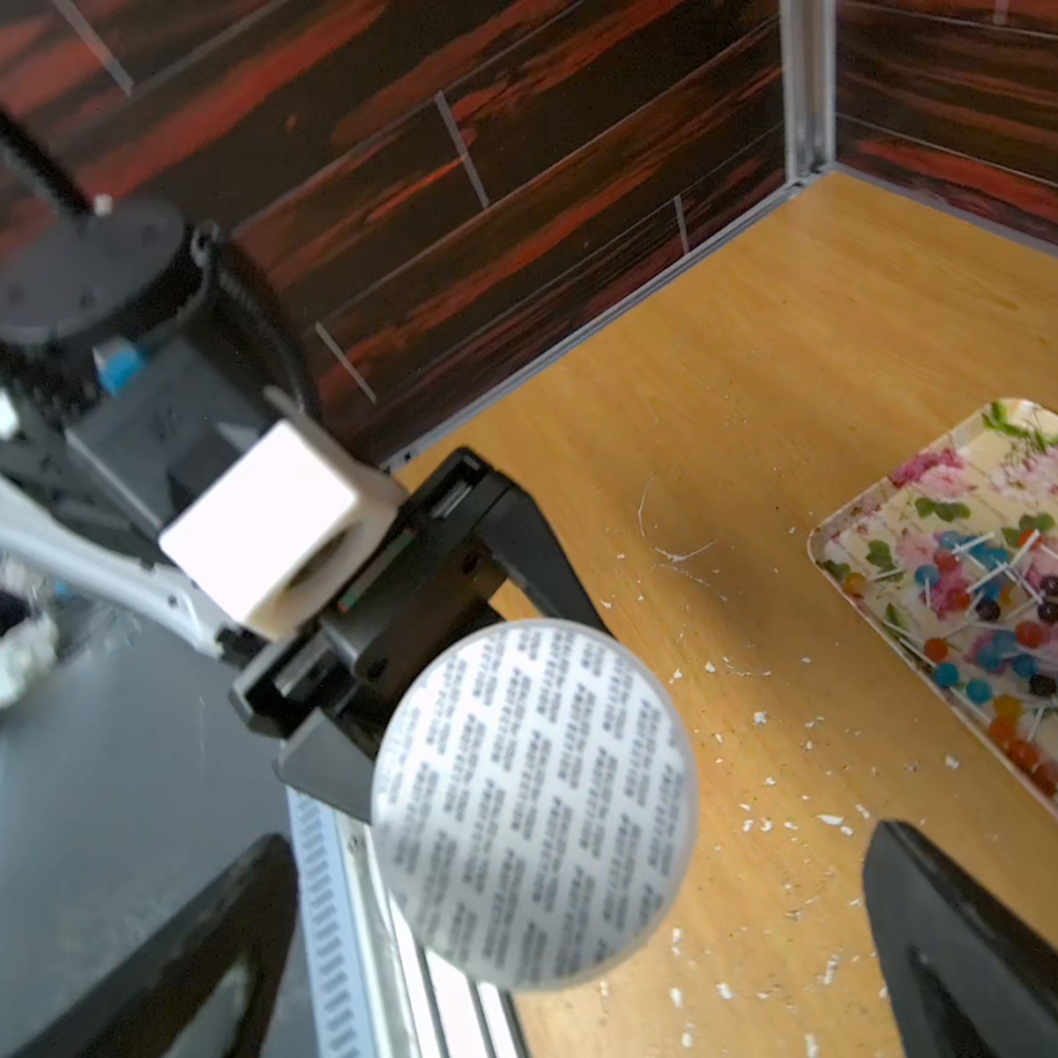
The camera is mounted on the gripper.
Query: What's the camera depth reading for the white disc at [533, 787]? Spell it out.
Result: ten centimetres
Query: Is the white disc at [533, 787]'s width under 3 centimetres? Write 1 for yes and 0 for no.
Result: 0
